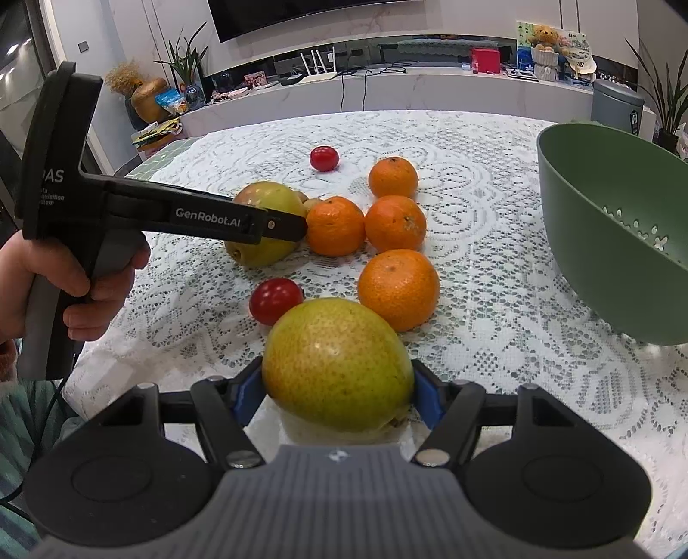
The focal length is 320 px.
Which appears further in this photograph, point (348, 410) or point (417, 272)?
point (417, 272)

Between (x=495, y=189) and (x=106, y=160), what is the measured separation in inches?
114.10

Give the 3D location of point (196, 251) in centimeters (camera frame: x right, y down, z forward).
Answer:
(-14.6, -2.8, 29.5)

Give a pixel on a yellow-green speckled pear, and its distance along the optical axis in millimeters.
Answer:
(338, 365), 105 millimeters

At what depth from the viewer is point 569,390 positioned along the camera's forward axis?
0.14 meters

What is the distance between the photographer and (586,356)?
146 millimetres

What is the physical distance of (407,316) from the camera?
0.17 metres

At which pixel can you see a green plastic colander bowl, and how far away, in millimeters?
(611, 241), 110 millimeters

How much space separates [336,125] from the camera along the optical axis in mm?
489

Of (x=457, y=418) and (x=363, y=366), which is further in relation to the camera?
(x=363, y=366)

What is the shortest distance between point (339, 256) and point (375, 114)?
0.37 meters

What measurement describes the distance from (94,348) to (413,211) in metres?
0.30

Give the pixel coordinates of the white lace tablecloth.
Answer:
(495, 267)

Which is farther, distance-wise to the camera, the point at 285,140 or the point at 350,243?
the point at 285,140

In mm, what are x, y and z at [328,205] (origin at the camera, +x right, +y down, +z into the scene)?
(-11, -53, 229)

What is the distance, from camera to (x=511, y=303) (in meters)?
0.18

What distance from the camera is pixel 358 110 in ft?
4.84

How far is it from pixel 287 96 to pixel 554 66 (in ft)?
4.58

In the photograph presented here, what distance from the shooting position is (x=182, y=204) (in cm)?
14.4

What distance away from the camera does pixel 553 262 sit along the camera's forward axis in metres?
0.20
